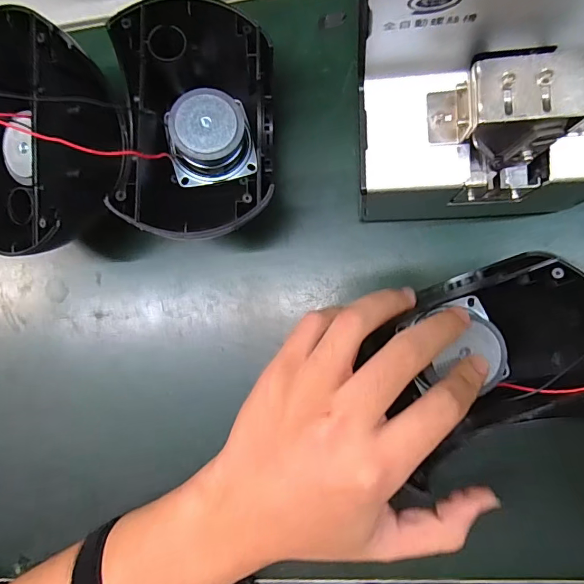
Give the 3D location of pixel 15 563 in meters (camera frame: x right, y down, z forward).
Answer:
(-0.198, 0.194, 0.304)

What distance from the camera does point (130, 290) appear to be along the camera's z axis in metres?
0.298

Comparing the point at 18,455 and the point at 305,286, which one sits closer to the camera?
the point at 305,286

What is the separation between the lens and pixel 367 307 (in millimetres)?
184

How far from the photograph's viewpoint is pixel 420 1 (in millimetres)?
149

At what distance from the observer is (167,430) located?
302mm

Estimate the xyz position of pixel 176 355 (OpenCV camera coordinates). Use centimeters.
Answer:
(-8.1, 4.4, 29.4)

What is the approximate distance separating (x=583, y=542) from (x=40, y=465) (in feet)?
1.202

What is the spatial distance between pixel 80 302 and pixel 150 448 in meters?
0.116

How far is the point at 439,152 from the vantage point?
19.5cm

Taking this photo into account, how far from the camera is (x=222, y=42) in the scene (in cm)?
26.2

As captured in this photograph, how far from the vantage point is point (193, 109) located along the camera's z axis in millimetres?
242

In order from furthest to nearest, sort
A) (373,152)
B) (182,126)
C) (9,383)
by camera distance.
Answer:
(9,383) → (182,126) → (373,152)

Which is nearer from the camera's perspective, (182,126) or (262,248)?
(182,126)

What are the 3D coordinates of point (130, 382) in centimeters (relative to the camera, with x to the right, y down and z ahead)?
(-11.5, 6.4, 30.1)

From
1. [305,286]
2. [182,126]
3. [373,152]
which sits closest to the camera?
[373,152]

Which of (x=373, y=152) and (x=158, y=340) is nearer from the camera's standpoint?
(x=373, y=152)

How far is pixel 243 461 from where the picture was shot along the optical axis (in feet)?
0.652

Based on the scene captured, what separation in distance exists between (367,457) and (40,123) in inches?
9.36

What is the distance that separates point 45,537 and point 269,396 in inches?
9.14

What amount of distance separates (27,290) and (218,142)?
185mm

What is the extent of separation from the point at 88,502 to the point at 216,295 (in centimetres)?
17.7

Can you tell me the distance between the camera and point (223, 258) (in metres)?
0.291
